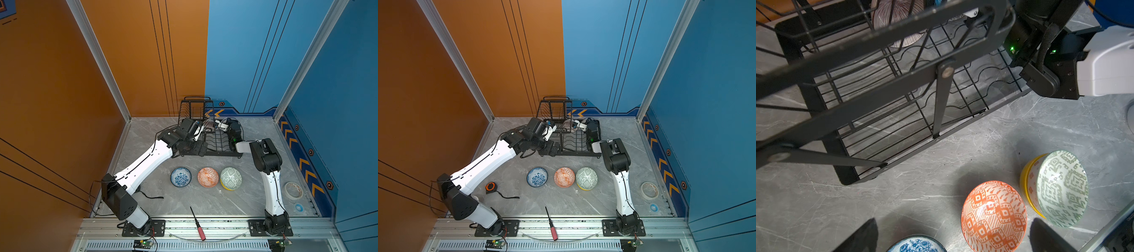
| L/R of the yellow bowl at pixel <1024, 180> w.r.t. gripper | right |
